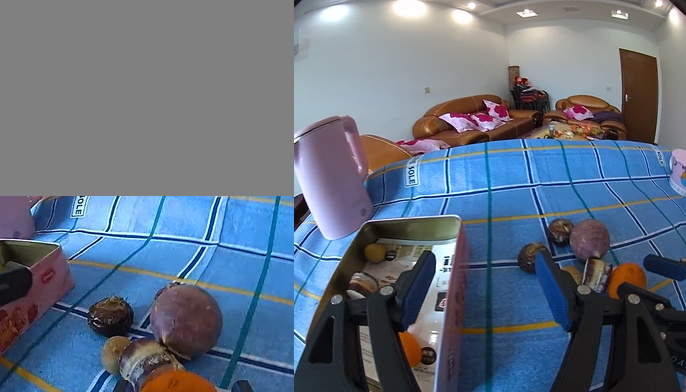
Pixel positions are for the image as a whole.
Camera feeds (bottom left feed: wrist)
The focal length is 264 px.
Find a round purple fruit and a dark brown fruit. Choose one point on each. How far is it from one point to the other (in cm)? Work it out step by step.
Round purple fruit: pixel (186, 318), depth ≈ 16.1 cm
Dark brown fruit: pixel (109, 316), depth ≈ 19.7 cm
Gap across the image ≈ 5.8 cm
Depth gap = 19.7 - 16.1 = 3.6 cm
Straight-line distance = sqrt(gap across the image^2 + depth gap^2) = sqrt(5.8^2 + 3.6^2) = 6.8 cm
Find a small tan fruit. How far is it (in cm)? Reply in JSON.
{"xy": [115, 353], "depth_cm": 16.5}
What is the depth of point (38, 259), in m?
0.27
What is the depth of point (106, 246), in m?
0.34
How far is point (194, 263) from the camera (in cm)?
28.7
